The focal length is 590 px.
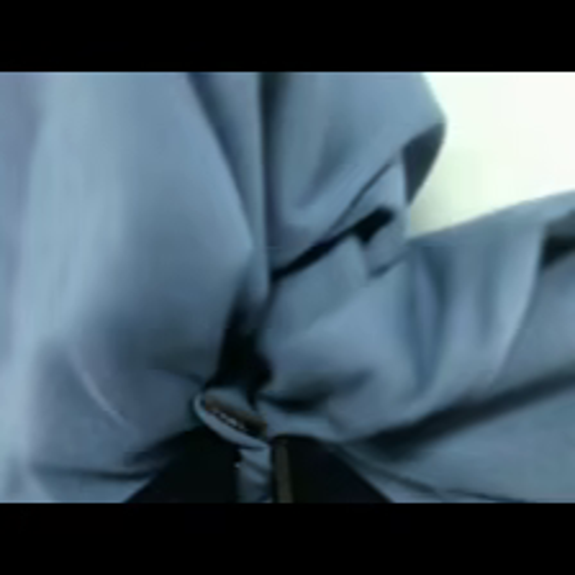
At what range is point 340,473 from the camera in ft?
0.481

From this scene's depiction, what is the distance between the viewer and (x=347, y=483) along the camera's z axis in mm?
140

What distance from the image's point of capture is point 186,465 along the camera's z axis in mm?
150

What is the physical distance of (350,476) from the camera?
145 millimetres

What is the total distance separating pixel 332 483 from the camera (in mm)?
140
